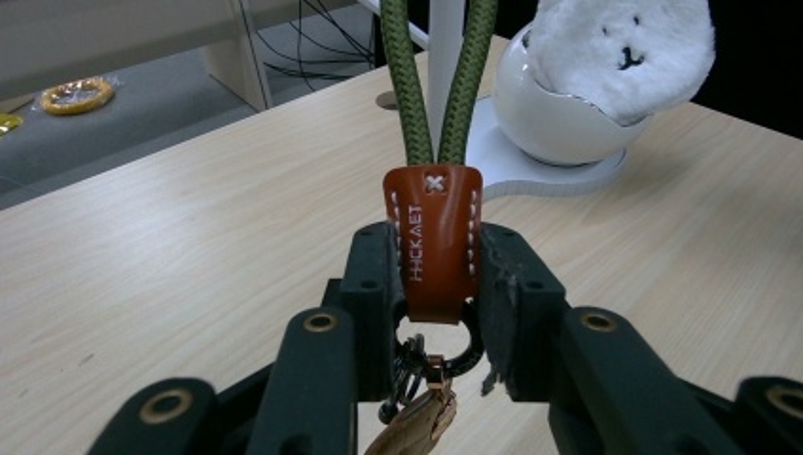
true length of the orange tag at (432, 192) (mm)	36
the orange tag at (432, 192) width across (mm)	19
